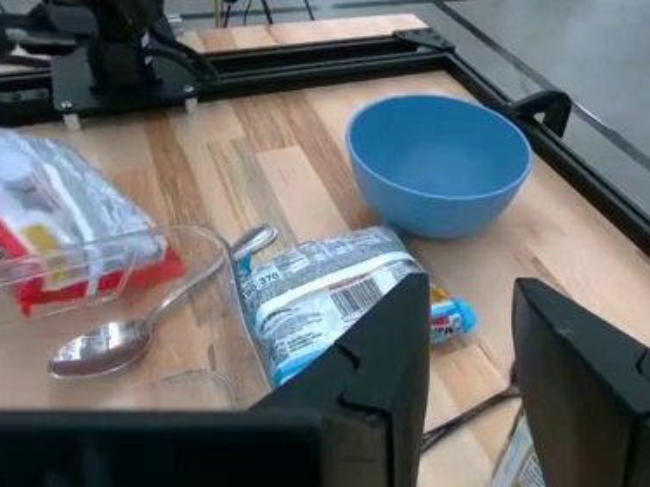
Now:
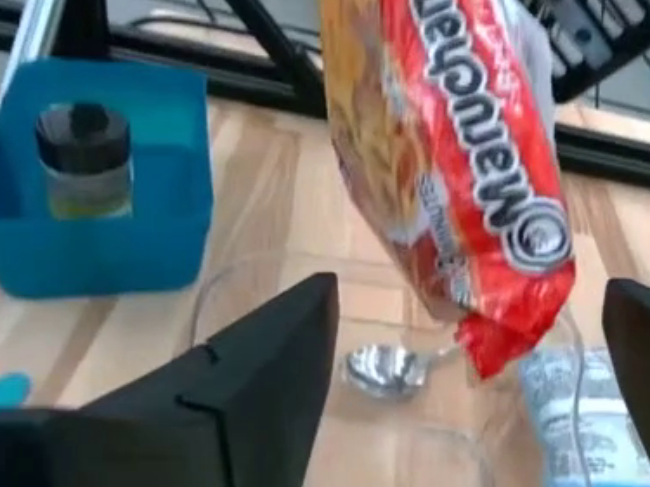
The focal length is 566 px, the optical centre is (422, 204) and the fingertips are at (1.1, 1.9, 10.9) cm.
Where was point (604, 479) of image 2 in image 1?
[313, 348]
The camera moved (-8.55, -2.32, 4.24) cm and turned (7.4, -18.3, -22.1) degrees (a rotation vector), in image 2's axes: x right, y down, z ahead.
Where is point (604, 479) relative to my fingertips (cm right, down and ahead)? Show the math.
Same point in image 1: (313, 348)
Lens distortion: small
With the camera's turn undone = (313, 348) rotated by (-7.4, 18.3, 22.1) degrees = (429, 404)
Parallax in x = 429 - 604 = -175 px
Pixels from centre = 429 - 422 = 7 px
Depth = (focal length × move right - pixels from centre × move ahead) / parallax = (566 × (-8.55) - 7 × 4.24) / (-175) = (-4839.3 - 29.68) / (-175) = -4868.98 / (-175) = 27.8 cm
Right of the camera = (x - centre x) × depth / focal length = (604 - 422) × 27.8 / 566 = 8.9 cm
Down from the camera = (y - centre y) × depth / focal length = (479 - 204) × 27.8 / 566 = 13.5 cm
From the fingertips = (right, down, depth) - fingertips = (8.9, 13.5, 27.8) - (1.1, 1.9, 10.9) = (7.8, 11.6, 16.9) cm
Between the fingers? no
